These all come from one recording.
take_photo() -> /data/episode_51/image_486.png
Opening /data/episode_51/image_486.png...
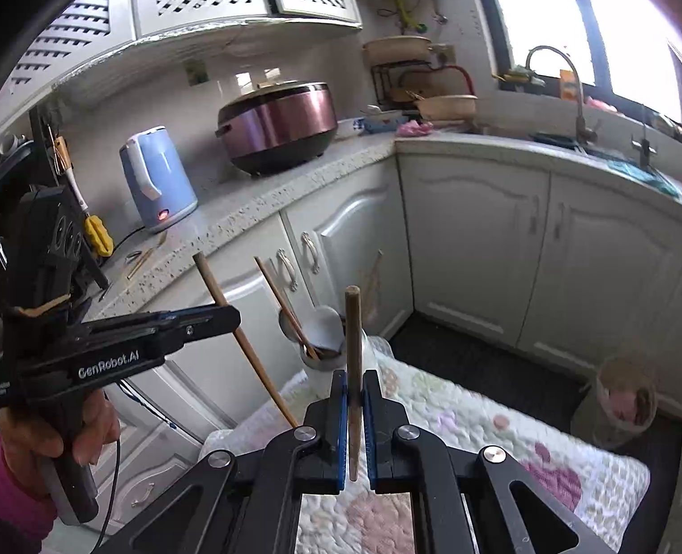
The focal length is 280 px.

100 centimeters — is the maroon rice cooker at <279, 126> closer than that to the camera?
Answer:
Yes
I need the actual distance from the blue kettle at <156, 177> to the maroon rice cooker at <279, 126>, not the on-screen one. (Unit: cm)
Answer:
30.3
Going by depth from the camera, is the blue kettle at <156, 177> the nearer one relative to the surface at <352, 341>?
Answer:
No
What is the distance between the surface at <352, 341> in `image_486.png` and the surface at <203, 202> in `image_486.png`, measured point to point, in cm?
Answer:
69.2
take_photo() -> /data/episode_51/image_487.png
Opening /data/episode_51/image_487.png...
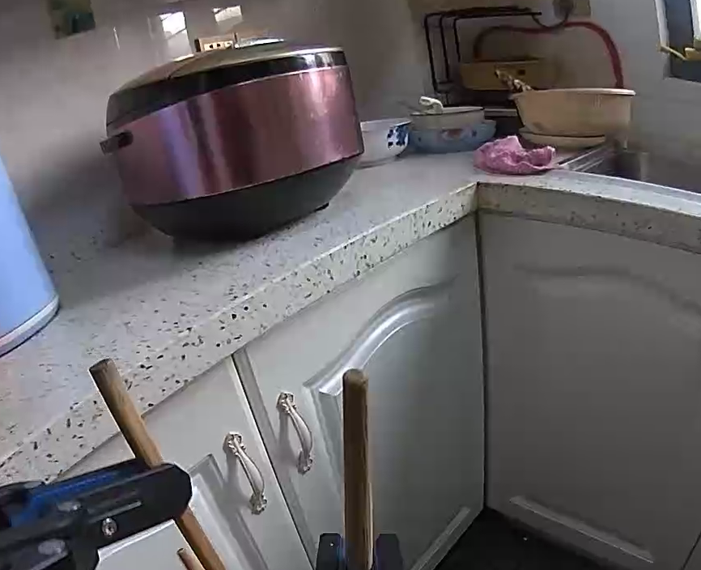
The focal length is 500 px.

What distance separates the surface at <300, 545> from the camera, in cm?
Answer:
55.2
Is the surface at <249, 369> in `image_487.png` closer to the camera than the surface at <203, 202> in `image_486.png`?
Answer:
Yes
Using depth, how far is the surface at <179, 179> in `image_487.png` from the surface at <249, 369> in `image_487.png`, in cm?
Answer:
23.5
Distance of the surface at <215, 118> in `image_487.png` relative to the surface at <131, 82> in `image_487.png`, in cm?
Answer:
15.2
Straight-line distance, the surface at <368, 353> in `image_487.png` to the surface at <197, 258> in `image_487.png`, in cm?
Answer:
23.4
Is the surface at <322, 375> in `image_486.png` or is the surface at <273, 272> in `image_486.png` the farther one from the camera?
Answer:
surface at <273, 272> in `image_486.png`
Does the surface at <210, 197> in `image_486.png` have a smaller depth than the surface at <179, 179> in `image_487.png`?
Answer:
No
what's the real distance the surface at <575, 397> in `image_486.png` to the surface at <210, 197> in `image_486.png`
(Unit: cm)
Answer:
135.2
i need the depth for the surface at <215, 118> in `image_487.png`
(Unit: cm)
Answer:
49.4
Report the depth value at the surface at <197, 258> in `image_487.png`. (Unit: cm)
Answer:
57.4
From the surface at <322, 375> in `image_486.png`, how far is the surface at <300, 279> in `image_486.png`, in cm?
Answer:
34.1
